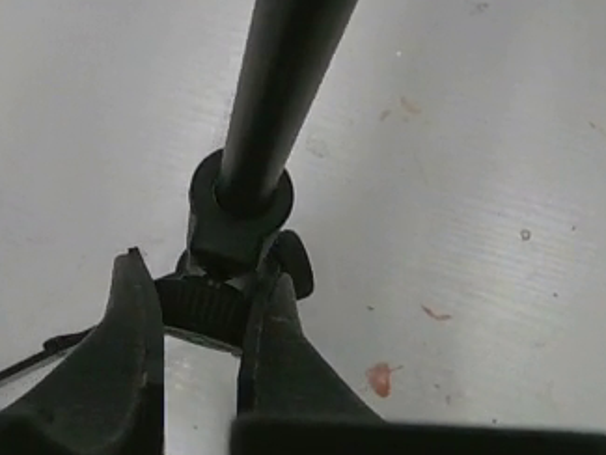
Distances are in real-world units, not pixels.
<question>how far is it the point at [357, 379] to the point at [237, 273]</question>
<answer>roughly 16.4 centimetres</answer>
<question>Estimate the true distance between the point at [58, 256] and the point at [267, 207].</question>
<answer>roughly 18.3 centimetres</answer>
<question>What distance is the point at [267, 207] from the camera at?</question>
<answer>roughly 13.6 centimetres</answer>
